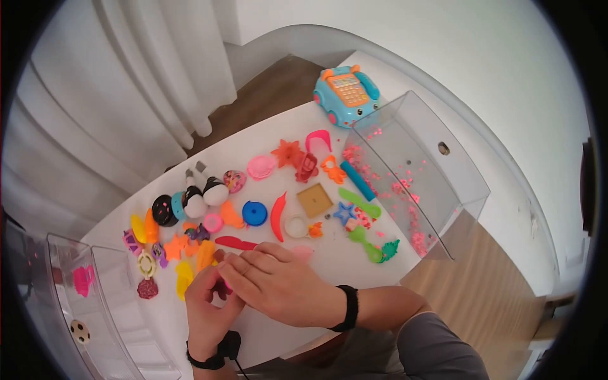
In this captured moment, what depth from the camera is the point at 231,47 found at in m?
1.20

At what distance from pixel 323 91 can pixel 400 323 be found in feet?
1.72

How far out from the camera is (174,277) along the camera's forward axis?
0.30m

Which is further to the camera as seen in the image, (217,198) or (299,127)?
(299,127)

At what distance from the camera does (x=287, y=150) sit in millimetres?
415

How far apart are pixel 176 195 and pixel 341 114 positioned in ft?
1.30

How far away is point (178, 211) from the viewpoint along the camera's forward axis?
1.054 ft

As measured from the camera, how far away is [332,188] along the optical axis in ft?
1.30

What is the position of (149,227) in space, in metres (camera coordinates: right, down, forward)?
(-0.319, 0.086, 0.318)

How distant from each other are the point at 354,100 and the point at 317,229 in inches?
11.43

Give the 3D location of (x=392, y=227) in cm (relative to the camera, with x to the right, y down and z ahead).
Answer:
(19.9, 8.6, 37.6)

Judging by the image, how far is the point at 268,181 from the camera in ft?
1.29

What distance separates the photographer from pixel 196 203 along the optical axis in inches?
13.21

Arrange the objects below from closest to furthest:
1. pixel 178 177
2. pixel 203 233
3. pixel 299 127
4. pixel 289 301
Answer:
pixel 289 301 < pixel 203 233 < pixel 178 177 < pixel 299 127

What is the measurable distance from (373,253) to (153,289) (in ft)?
1.57

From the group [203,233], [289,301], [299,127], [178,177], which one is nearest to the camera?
[289,301]

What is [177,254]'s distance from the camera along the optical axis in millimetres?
326

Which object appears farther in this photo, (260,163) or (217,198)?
(260,163)

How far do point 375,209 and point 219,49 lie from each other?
34.60 inches

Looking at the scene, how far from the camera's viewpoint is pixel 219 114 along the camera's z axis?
4.222ft

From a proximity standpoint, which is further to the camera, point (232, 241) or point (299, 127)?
point (299, 127)

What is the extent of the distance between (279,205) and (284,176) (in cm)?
6.4

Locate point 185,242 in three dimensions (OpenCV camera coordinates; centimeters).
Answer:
(-23.1, 11.3, 33.6)
